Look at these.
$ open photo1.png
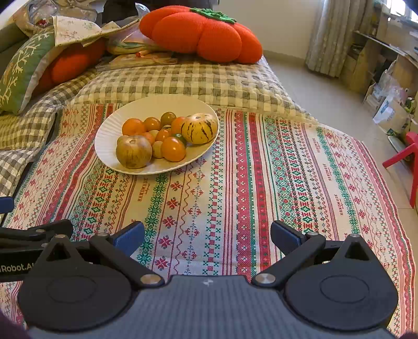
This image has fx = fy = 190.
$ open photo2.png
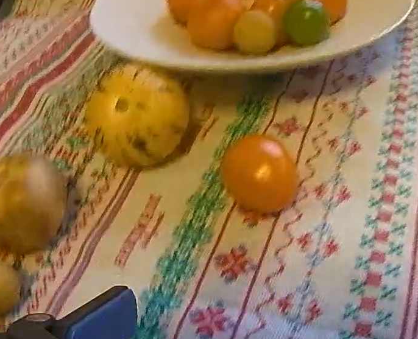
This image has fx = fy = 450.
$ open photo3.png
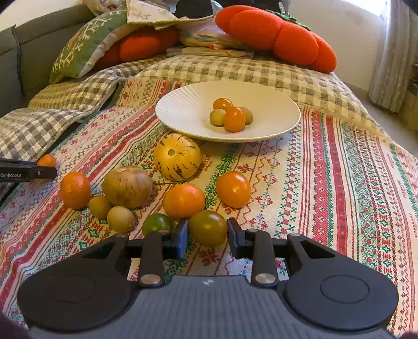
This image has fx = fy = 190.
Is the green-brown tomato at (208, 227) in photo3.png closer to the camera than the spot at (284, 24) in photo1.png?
yes
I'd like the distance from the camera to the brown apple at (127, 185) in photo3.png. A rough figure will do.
7 inches
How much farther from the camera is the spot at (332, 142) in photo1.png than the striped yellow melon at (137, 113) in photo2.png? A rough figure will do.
6 inches
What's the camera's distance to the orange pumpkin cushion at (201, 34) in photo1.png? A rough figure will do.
15 inches
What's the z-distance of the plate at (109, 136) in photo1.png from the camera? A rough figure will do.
12 inches
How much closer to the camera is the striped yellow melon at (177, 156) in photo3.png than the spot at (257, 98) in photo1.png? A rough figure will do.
7 inches
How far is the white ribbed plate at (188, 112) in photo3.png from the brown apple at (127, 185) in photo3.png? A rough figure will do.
7 inches
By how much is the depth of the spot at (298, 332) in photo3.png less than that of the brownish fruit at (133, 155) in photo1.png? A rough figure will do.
8 inches
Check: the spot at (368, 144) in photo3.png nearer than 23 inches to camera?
yes
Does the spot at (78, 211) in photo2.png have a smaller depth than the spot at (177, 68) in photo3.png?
yes
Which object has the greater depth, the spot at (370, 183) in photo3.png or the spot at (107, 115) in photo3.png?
the spot at (107, 115) in photo3.png
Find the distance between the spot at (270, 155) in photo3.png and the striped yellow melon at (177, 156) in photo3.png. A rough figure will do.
5 inches
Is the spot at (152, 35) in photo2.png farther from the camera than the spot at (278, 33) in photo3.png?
no
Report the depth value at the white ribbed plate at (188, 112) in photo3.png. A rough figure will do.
12 inches
